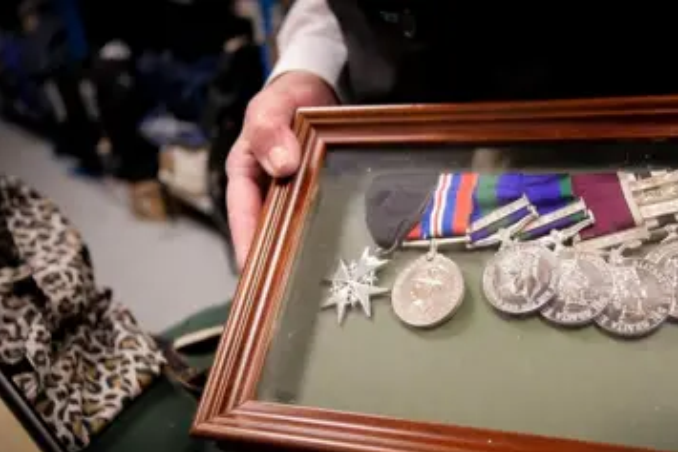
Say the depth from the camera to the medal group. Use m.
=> 0.404
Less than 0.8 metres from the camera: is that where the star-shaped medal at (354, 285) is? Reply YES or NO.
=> YES.
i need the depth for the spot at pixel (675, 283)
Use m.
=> 0.385
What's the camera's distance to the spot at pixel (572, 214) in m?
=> 0.409
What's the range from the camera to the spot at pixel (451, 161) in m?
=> 0.433
